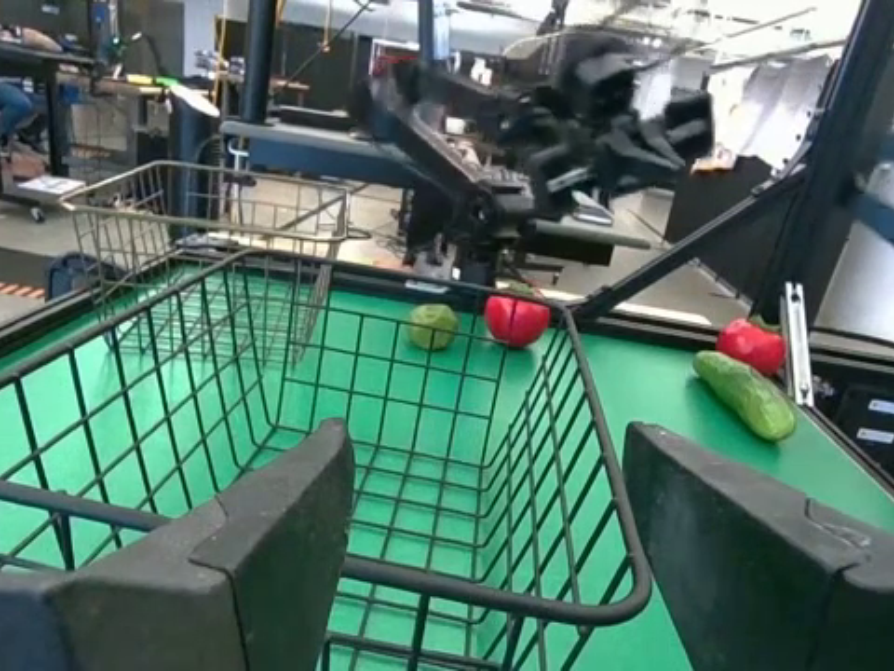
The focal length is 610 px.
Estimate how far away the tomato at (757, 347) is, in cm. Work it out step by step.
True size ≈ 7.1 cm
Edges: (722, 330), (783, 360)
Size in pixels = √((783 − 722)² + (360 − 330)²) = 68 px
Distance from the camera = focal length × true size / size in pixels = 610 × 7.1 / 68 = 63.7 cm
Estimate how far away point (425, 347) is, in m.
0.61
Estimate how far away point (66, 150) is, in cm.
388.8
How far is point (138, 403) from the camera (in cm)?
43.1
